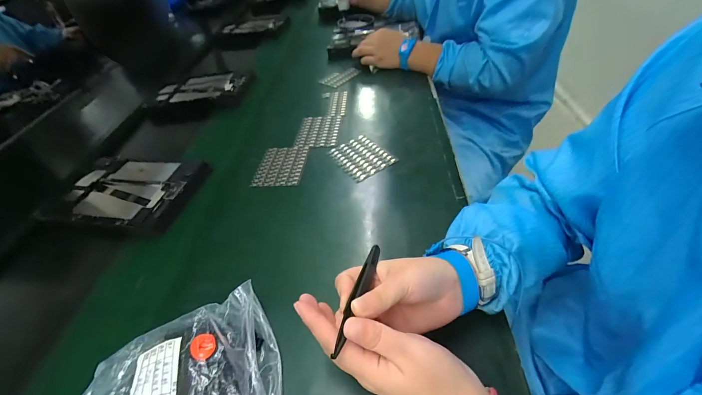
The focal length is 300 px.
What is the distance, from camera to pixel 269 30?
960 mm

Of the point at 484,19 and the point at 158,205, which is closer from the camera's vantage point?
the point at 158,205

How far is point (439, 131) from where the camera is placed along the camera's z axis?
497 mm

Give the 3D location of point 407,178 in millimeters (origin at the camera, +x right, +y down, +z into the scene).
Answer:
(85, -28, 456)

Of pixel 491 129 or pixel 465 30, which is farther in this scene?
pixel 491 129

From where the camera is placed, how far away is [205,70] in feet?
5.26

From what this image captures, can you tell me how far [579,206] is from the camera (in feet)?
0.90

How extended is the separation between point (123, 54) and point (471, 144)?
170.2 centimetres

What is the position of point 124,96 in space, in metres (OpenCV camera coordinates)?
(-0.880, -0.392, 1.170)

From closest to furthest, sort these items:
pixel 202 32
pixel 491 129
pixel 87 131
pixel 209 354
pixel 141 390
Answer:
pixel 141 390 → pixel 209 354 → pixel 491 129 → pixel 87 131 → pixel 202 32

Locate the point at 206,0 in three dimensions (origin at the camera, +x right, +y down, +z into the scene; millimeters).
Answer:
(-627, -852, 1307)

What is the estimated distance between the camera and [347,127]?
0.58 meters

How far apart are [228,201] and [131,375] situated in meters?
0.24

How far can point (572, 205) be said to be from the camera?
28.0 cm

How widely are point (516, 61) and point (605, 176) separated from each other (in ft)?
1.17

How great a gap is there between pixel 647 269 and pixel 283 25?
42.90 inches

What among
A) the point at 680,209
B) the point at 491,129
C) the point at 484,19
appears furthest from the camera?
the point at 491,129

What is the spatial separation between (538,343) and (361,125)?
437 mm

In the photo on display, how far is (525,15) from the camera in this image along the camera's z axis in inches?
18.72

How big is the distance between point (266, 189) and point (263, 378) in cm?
26.9

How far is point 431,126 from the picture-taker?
512 mm

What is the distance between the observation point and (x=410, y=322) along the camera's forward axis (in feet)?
0.85

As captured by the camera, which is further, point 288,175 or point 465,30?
point 465,30
